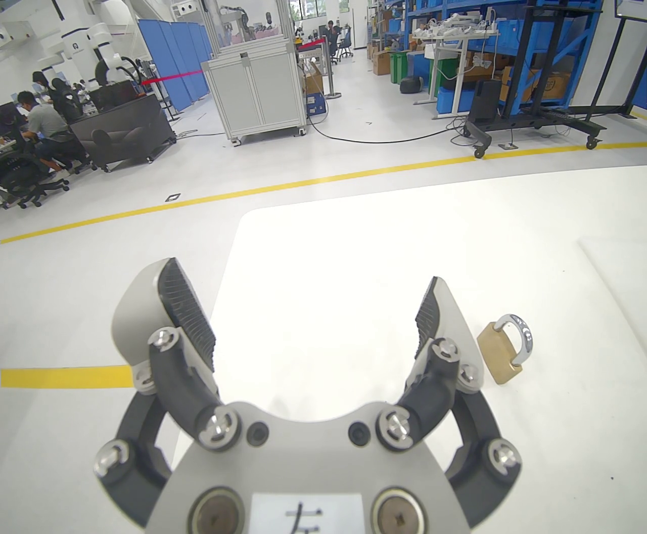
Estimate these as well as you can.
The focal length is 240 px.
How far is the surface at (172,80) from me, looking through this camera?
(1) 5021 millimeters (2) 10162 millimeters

1

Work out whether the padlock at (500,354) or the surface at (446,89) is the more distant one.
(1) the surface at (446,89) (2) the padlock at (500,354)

1

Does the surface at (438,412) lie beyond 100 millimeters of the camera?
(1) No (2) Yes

1

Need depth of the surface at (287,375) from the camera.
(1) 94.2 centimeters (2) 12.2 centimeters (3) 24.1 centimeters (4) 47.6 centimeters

3

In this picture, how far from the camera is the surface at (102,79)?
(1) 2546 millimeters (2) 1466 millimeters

1

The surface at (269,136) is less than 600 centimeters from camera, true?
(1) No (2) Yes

2

